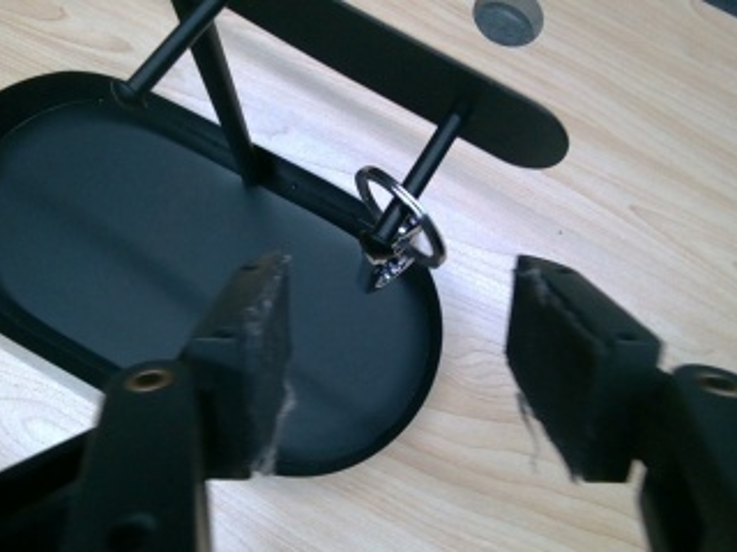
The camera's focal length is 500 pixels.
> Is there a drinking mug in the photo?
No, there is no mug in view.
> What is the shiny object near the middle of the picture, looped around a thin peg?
a metal ring
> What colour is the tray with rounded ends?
The tray is black.
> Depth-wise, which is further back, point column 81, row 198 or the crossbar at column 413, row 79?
Given point column 81, row 198 and the crossbar at column 413, row 79, the farther one from the lens is point column 81, row 198.
